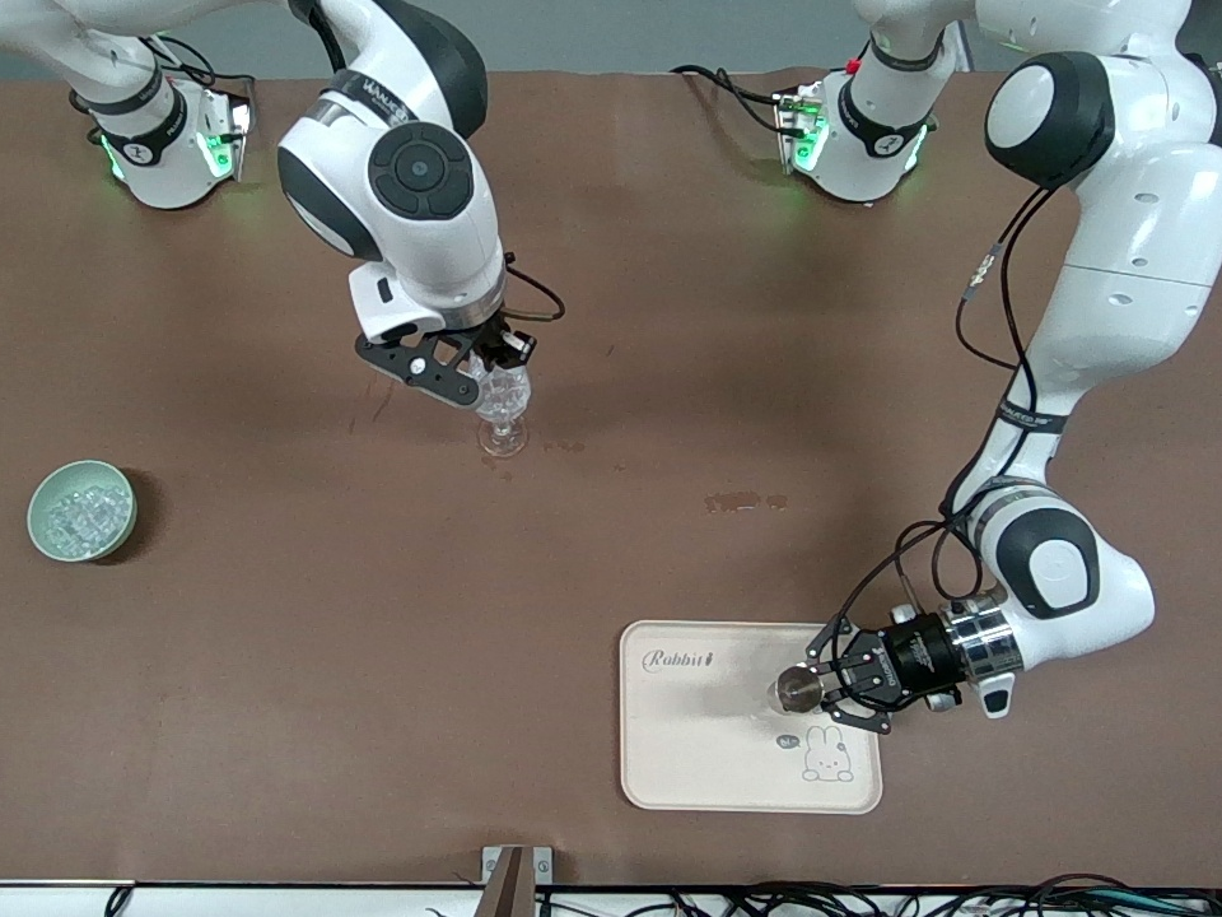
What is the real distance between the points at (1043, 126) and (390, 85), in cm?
55.5
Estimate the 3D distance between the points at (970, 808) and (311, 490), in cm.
89.8
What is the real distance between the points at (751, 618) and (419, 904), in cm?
52.2
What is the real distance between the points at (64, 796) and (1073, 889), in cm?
116.9
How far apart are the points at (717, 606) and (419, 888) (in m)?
0.488
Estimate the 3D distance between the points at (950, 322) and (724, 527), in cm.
46.0
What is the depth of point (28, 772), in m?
1.012
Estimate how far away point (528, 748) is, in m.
1.010
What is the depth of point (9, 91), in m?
1.386
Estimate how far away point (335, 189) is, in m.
0.584
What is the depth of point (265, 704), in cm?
103.6
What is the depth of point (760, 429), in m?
1.148
